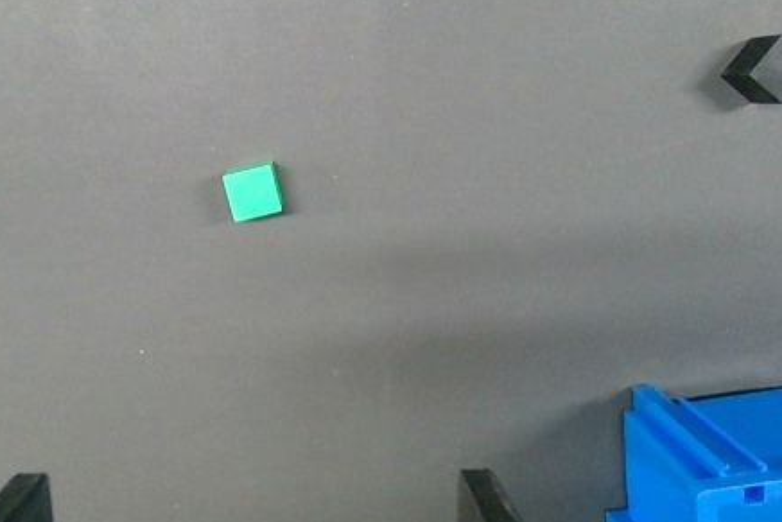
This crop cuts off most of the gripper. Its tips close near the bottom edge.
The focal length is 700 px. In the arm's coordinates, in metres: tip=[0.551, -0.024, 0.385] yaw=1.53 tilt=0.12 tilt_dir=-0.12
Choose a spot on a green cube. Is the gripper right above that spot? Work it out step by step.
Green cube: at (250, 185)
Going straight down, the gripper lands at: (292, 233)
Gap right in the picture ~ -0.030 m
Gap up in the picture ~ 0.041 m
Picture right, in the arm's axes = (cos(yaw), sin(yaw)) = (cos(1.53), sin(1.53)) = (0.041, 0.999)
Picture up, in the arm's axes = (-sin(yaw), cos(yaw)) = (-0.999, 0.041)
Move = gap right * picture right + gap up * picture up = -0.030 * (0.041, 0.999) + 0.041 * (-0.999, 0.041) = (-0.042, -0.028) m
Goal = tip + move = (0.551, -0.024) + (-0.042, -0.028) = (0.509, -0.052) m
Length of the move = sqrt((-0.042)**2 + (-0.028)**2) = 0.050 m
Lined up (within 0.02 m)? 0.050 >= 0.02, so no
